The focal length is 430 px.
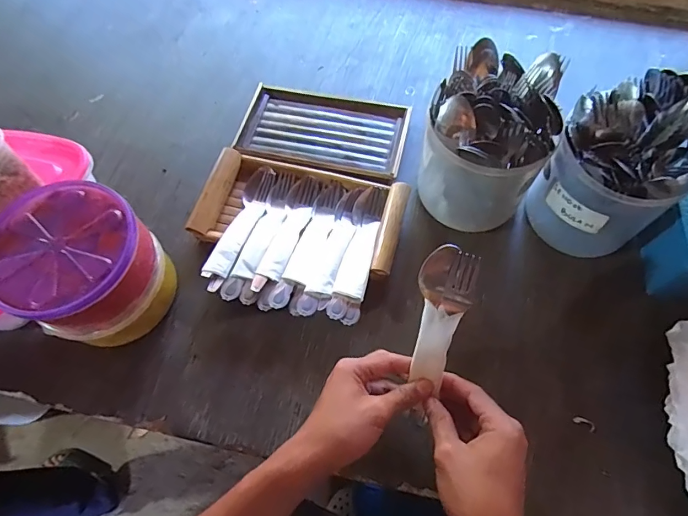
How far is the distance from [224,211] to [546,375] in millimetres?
435

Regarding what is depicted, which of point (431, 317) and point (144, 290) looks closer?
point (431, 317)

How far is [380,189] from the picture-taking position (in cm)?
54.8

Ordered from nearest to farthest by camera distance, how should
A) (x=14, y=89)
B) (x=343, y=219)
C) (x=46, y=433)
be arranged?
1. (x=343, y=219)
2. (x=14, y=89)
3. (x=46, y=433)

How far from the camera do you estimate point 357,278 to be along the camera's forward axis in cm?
48.2

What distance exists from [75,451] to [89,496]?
0.237 meters

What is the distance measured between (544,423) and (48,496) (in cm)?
123.8

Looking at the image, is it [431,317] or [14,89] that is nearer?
[431,317]

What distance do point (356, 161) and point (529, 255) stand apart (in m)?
0.259

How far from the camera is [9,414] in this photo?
4.297 ft

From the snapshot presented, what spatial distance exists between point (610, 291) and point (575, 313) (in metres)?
0.053

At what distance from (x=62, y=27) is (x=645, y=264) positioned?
0.951m

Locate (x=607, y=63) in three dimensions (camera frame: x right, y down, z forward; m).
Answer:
(0.408, -0.300, 0.645)

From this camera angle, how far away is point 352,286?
477mm

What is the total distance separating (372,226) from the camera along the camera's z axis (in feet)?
1.723

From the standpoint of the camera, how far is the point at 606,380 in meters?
0.445

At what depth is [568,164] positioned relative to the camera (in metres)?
0.431

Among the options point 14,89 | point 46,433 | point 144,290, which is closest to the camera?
point 144,290

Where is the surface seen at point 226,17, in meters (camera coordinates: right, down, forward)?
(-0.194, -0.401, 0.728)

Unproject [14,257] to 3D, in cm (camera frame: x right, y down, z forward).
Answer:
(-30.9, 0.0, 42.0)

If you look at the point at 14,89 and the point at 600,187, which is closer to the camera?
the point at 600,187

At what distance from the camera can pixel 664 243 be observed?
46.8 centimetres

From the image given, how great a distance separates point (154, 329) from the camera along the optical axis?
503mm
